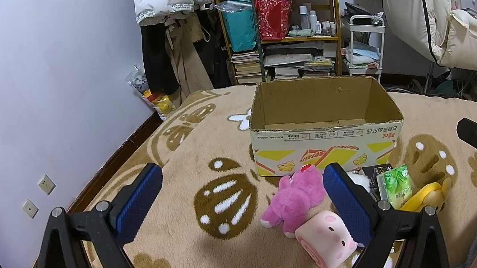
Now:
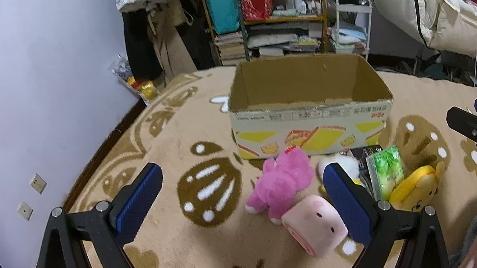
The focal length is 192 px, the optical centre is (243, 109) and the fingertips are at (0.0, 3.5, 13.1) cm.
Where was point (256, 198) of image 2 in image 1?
[271, 213]
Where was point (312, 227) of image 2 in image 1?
[324, 240]
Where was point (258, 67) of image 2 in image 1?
[276, 87]
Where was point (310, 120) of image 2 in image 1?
[325, 140]
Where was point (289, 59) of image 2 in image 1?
[306, 80]
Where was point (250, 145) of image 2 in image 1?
[267, 163]
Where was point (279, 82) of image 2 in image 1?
[296, 103]
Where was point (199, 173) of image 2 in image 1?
[217, 188]
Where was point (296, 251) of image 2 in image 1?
[307, 264]
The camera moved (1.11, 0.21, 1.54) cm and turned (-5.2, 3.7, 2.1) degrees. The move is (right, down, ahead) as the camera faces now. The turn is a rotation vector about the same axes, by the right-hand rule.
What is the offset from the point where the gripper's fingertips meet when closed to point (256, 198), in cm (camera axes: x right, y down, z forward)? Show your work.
Same point in image 1: (271, 213)
Lens distortion: too large to triangulate
Depth by eye ≈ 23.8 cm
Right of the camera ≈ 1.8 cm
Down from the camera ≈ 12.0 cm
Offset = (right, down, depth) - fingertips = (1.8, 12.0, 23.8) - (0.0, 3.5, 13.1) = (1.8, 8.5, 10.7) cm
If I closed now, would that point be between the fingertips? no
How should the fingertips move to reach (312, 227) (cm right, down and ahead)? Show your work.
Same point in image 1: (324, 240)
Lens distortion: too large to triangulate
Depth by eye ≈ 17.2 cm
Right of the camera ≈ 7.7 cm
Down from the camera ≈ 13.0 cm
Offset = (right, down, depth) - fingertips = (7.7, 13.0, 17.2) - (0.0, 3.5, 13.1) = (7.7, 9.5, 4.1) cm
If I closed now, would that point be between the fingertips? no
